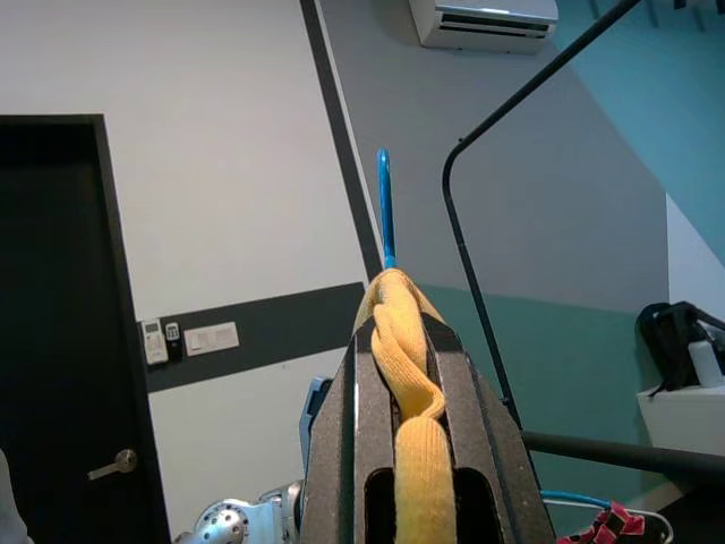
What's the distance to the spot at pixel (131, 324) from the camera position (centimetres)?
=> About 127.1 centimetres.
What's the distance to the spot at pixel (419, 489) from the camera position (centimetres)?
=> About 6.0 centimetres.
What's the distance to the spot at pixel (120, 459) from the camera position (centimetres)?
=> About 121.5 centimetres.
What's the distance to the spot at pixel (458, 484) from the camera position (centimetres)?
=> About 6.4 centimetres.
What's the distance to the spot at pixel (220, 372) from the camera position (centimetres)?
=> About 131.5 centimetres.
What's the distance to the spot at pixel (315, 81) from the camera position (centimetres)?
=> About 157.7 centimetres.
